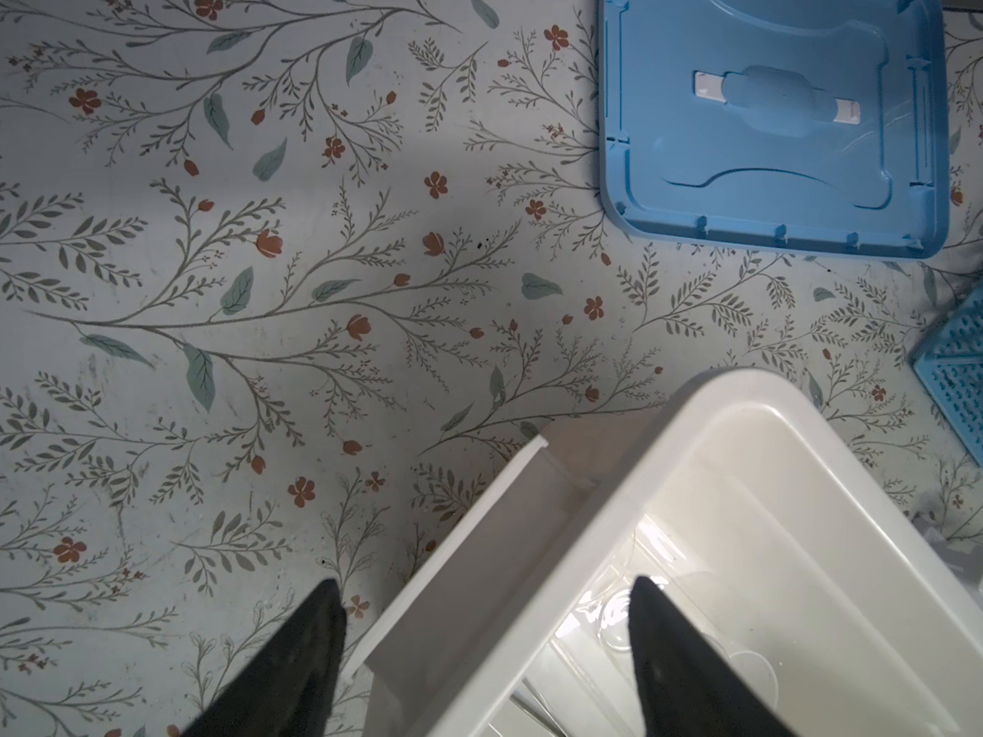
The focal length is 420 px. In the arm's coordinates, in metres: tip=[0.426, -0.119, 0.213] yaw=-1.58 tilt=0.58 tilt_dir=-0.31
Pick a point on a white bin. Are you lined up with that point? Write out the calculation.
White bin: at (605, 481)
Going straight down, the gripper lands at: (452, 540)
Error right in the image ~ 0.048 m
Error up in the image ~ 0.018 m
Image right, in the arm's axes = (cos(yaw), sin(yaw)) = (cos(-1.58), sin(-1.58)) = (-0.009, -1.000)
Image up, in the arm's axes = (-sin(yaw), cos(yaw)) = (1.000, -0.009)
Move = error right * image right + error up * image up = 0.048 * (-0.009, -1.000) + 0.018 * (1.000, -0.009) = (0.018, -0.048) m
Goal = tip + move = (0.426, -0.119) + (0.018, -0.048) = (0.444, -0.167) m
Distance to move = sqrt(0.018**2 + (-0.048)**2) = 0.051 m
Lined up (within 0.02 m)? 0.051 >= 0.02, so no
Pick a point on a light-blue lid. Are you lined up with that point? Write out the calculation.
Light-blue lid: at (776, 101)
Going straight down, the gripper lands at: (452, 540)
Error right in the image ~ 0.291 m
Error up in the image ~ 0.279 m
Image right, in the arm's axes = (cos(yaw), sin(yaw)) = (cos(-1.58), sin(-1.58)) = (-0.009, -1.000)
Image up, in the arm's axes = (-sin(yaw), cos(yaw)) = (1.000, -0.009)
Move = error right * image right + error up * image up = 0.291 * (-0.009, -1.000) + 0.279 * (1.000, -0.009) = (0.276, -0.294) m
Goal = tip + move = (0.426, -0.119) + (0.276, -0.294) = (0.702, -0.413) m
Distance to move = sqrt(0.276**2 + (-0.294)**2) = 0.403 m
Lined up (within 0.02 m)? 0.403 >= 0.02, so no
